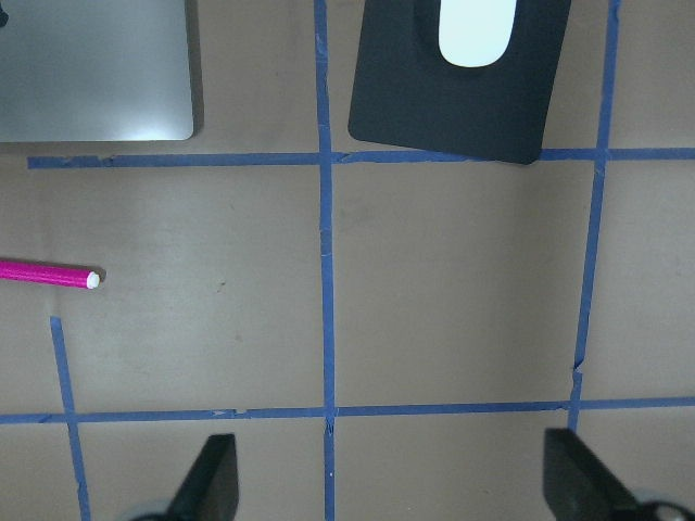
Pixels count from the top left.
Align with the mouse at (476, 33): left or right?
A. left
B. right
B.
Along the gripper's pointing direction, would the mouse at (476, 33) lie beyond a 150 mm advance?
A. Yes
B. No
A.
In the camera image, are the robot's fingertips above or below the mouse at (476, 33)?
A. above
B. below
B.
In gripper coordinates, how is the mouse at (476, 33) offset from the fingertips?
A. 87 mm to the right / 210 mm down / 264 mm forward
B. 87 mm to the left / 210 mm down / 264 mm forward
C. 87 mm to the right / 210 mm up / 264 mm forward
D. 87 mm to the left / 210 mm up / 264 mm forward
C.
